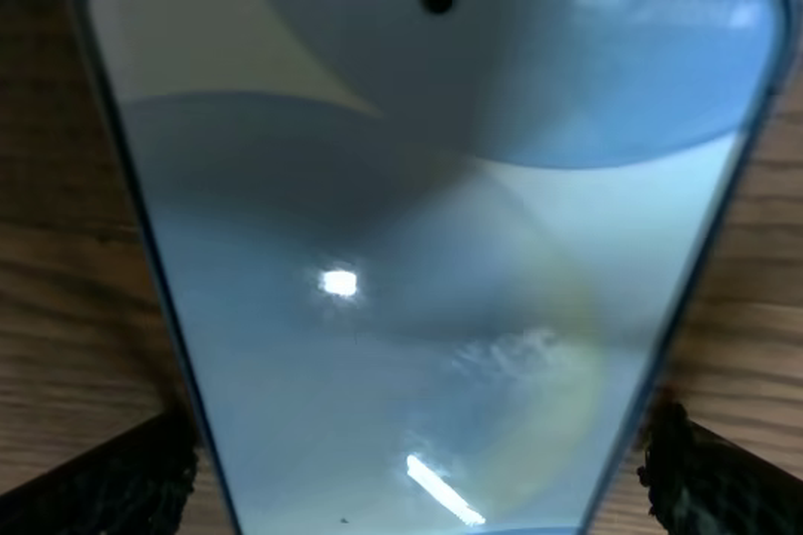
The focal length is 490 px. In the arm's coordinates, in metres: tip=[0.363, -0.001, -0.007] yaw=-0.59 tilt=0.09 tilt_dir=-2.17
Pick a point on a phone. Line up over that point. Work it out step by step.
Phone: pixel (430, 171)
Going straight down, the gripper lands at: (424, 439)
Gap right in the image ≈ 0.000 m
Gap up in the image ≈ 0.055 m
Image right, in the arm's axes = (cos(yaw), sin(yaw)) = (cos(-0.59), sin(-0.59)) = (0.831, -0.556)
Image up, in the arm's axes = (-sin(yaw), cos(yaw)) = (0.556, 0.831)
Move = gap right · image right + gap up · image up = 0.000 · (0.831, -0.556) + 0.055 · (0.556, 0.831) = (0.031, 0.046) m
Goal = tip + move = (0.363, -0.001) + (0.031, 0.046) = (0.394, 0.045) m
Length of the move = √(0.031² + 0.046²) = 0.055 m
Lined up already (within 0.02 m)? 0.055 ≥ 0.02, so no
